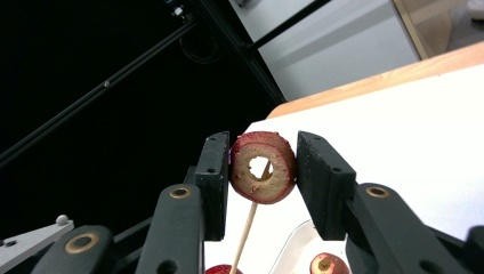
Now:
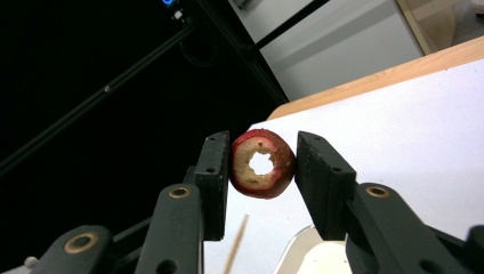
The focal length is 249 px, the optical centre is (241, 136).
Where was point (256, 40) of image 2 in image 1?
[255, 39]
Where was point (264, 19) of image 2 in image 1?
[263, 18]
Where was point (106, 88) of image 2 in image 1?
[106, 83]
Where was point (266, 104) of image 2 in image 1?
[265, 103]
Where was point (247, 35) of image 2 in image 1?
[246, 34]
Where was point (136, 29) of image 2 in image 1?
[136, 24]
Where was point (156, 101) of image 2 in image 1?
[155, 97]
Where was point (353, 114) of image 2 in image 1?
[351, 115]
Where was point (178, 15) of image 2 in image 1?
[178, 11]
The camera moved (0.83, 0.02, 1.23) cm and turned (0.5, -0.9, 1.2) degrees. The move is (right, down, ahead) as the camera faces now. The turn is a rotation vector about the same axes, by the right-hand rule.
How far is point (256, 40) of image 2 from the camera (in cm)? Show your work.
In image 1: (255, 39)
Lens distortion: small
Without the rotation = (255, 39) rotated by (-0.5, 0.9, -1.2) degrees = (257, 41)
Disparity in x = 257 − 256 = 1 px, too small to triangulate
Depth by eye ≈ 177.3 cm
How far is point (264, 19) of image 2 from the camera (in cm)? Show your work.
In image 1: (263, 18)
Lens distortion: small
Without the rotation = (263, 18) rotated by (-0.5, 0.9, -1.2) degrees = (264, 20)
Disparity in y = 20 − 19 = 1 px, too small to triangulate
Depth by eye ≈ 164.8 cm
